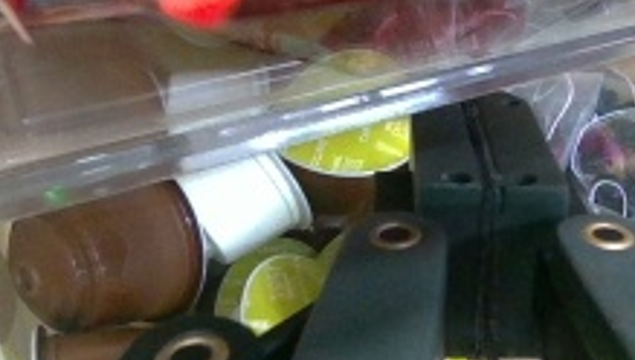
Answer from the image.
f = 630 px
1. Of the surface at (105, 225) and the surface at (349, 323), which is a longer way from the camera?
the surface at (105, 225)
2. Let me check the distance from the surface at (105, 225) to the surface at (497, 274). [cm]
11.6 cm
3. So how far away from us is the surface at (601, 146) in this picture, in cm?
23.0 cm
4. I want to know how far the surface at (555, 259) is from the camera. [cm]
7.4 cm
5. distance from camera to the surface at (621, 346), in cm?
5.6 cm
